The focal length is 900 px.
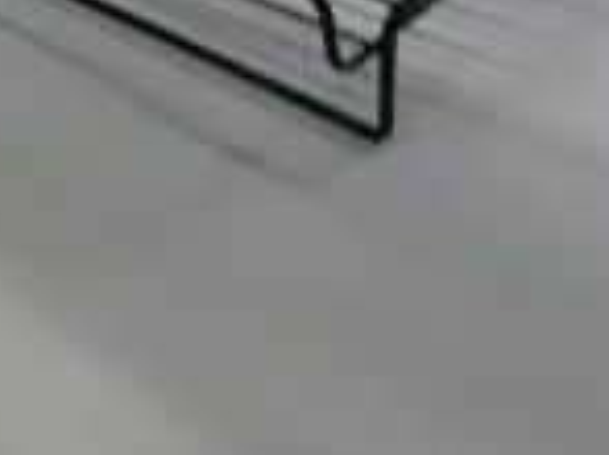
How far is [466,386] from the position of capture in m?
0.205

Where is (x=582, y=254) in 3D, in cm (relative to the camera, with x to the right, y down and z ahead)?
(6.5, 0.7, 23.1)

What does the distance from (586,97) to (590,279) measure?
6.9 cm

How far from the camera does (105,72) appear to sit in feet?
0.959

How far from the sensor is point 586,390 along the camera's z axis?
0.669 ft

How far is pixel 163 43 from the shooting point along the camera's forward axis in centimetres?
30.1

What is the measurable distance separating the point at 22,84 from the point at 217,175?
0.083m

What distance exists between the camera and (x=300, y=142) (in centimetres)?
26.4

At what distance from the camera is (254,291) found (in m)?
0.226

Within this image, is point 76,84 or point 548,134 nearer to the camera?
point 548,134

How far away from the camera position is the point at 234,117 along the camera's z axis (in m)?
0.273

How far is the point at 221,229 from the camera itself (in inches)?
9.46

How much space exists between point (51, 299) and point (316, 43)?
0.412ft

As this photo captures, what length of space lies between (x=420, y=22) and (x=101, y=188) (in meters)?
0.119

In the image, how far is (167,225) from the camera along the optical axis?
0.243 m

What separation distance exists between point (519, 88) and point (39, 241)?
0.145m

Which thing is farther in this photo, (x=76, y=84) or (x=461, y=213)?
(x=76, y=84)

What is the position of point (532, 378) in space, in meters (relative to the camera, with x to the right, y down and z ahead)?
(0.048, 0.033, 0.206)

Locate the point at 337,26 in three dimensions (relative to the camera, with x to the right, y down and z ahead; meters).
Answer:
(0.009, -0.065, 0.304)
